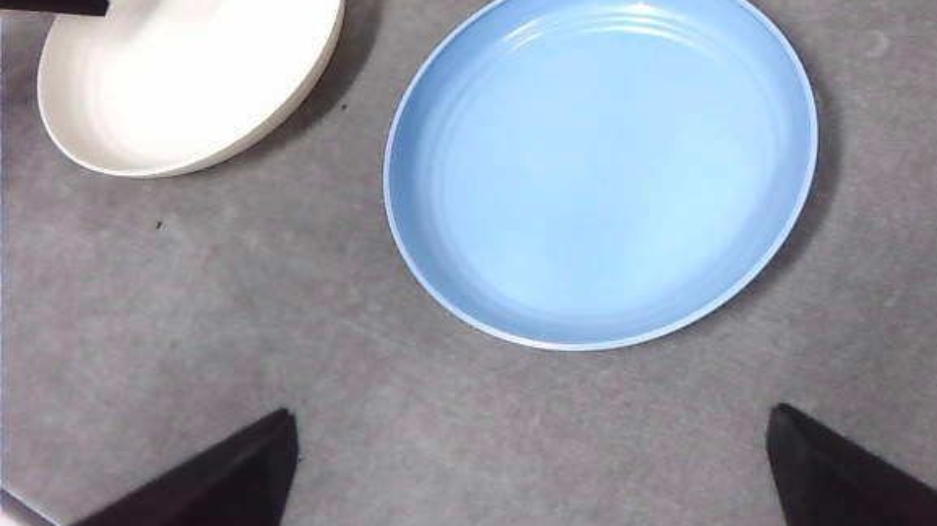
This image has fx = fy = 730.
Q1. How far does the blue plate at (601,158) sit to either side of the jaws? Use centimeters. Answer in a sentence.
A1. To be in line with the blue plate, the fingertips should slide 3.3 cm to the right.

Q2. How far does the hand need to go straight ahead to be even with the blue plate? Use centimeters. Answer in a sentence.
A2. The approach depth from the fingertips to the blue plate is about 24.3 cm.

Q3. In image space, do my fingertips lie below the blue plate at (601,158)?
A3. Yes.

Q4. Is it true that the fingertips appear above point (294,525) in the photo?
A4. Yes.

